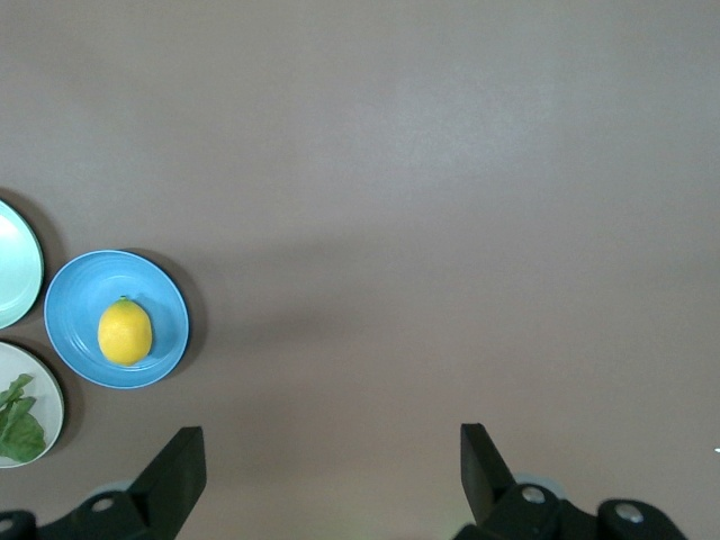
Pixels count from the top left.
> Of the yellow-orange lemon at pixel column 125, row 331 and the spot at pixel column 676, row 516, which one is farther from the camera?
The spot at pixel column 676, row 516, it's more distant.
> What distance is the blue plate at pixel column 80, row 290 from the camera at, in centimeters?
It's 59.9cm away.
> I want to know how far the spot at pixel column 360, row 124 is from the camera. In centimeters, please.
It's roughly 56.0cm from the lens.
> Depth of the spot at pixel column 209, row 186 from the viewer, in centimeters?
The depth is 57.9cm.
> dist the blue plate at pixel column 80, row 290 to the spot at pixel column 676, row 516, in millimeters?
Estimated: 943mm.
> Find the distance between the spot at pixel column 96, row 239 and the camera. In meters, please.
Its depth is about 0.595m.
